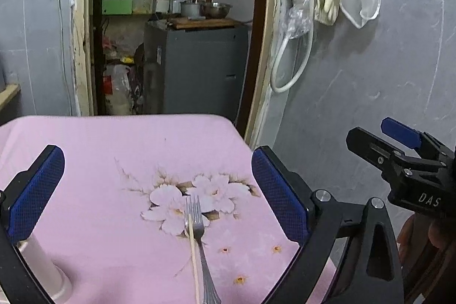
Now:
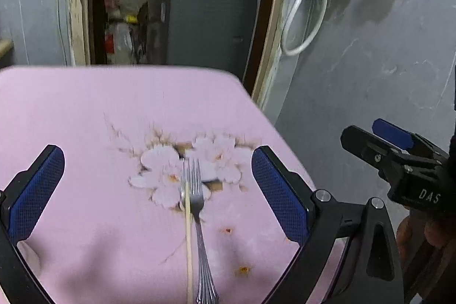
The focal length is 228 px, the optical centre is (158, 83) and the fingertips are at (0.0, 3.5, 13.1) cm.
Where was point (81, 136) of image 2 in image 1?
[96, 179]
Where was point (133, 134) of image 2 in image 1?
[141, 176]
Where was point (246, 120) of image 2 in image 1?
[239, 159]
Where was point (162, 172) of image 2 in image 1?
[168, 207]
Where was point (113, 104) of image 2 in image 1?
[122, 150]
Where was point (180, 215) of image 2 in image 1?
[185, 240]
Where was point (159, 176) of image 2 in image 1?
[166, 210]
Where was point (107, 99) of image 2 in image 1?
[117, 146]
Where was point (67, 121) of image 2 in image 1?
[82, 166]
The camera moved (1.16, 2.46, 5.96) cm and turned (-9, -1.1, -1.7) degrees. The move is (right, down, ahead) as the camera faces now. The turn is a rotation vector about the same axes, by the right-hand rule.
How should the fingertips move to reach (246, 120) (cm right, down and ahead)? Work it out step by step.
Match in image 1: (239, 159)
Lens distortion: too large to triangulate
Depth ≈ 35.5 cm
Right of the camera ≈ 14.6 cm
Down from the camera ≈ 6.2 cm
From the fingertips = (right, down, depth) − fingertips = (14.6, 6.2, 35.5) − (0.0, 3.5, 13.1) = (14.6, 2.7, 22.4) cm
Between the fingers? no
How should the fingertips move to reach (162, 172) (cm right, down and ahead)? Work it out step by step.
Match in image 1: (168, 207)
Lens distortion: too large to triangulate
Depth ≈ 26.8 cm
Right of the camera ≈ 0.5 cm
Down from the camera ≈ 11.0 cm
From the fingertips = (right, down, depth) − fingertips = (0.5, 11.0, 26.8) − (0.0, 3.5, 13.1) = (0.5, 7.5, 13.7) cm
Between the fingers? no
